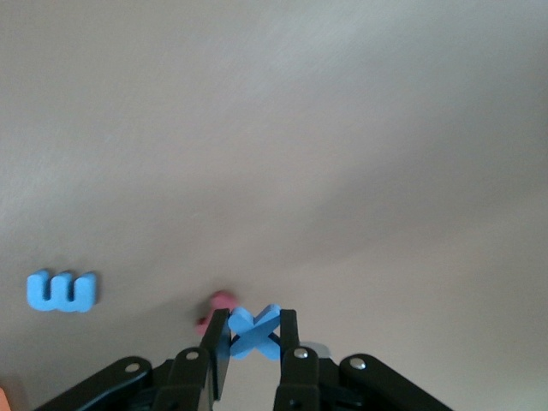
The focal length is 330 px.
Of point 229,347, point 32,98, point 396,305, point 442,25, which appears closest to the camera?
point 229,347

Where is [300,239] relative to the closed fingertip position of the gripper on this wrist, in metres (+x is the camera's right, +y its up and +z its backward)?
(0.028, 0.037, -0.067)

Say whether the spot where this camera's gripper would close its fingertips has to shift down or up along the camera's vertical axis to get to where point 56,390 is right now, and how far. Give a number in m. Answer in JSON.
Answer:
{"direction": "down", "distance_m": 0.068}

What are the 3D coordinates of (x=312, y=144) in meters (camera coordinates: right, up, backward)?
(0.024, 0.041, -0.219)

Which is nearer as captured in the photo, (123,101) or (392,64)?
(123,101)

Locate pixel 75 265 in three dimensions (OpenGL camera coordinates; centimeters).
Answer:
(-12.9, -3.8, -21.1)

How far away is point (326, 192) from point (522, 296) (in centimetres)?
19.5

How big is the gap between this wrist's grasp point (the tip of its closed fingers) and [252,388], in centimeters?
11.7

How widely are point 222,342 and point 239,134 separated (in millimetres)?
126

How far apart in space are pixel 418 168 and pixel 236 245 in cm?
13.8

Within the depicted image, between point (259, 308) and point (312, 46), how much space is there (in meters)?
0.179

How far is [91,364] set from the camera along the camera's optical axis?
227mm

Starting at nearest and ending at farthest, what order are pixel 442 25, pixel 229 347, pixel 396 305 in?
pixel 229 347
pixel 442 25
pixel 396 305

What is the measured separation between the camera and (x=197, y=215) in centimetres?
21.6

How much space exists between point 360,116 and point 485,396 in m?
0.270

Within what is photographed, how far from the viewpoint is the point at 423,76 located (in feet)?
0.724

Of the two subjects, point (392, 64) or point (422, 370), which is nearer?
point (392, 64)

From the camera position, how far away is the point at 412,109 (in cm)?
22.4

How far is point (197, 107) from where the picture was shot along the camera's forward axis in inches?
7.97

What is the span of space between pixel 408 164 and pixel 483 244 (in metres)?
0.093

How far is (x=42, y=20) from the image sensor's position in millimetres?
181

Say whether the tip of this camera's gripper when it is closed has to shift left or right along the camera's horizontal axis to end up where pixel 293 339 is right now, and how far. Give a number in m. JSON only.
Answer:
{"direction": "right", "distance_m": 0.018}

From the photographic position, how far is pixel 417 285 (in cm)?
25.4

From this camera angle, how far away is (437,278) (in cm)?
25.5

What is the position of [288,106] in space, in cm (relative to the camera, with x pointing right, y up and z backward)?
(0.8, 6.4, -21.1)

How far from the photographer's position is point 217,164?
212 millimetres
